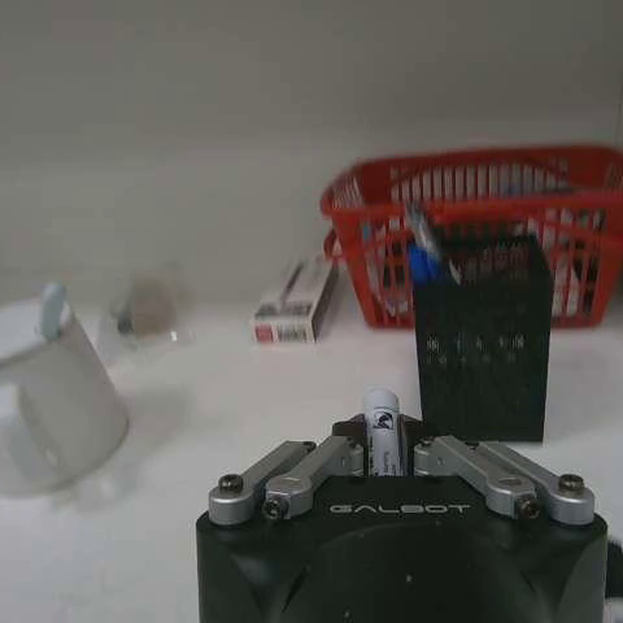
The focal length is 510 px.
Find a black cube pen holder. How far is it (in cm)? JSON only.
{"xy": [484, 334], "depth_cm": 26.4}
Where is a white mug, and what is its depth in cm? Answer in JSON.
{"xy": [27, 406], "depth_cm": 27.4}
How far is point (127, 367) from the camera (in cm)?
42.6
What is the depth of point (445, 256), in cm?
30.3
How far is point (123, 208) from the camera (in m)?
0.600
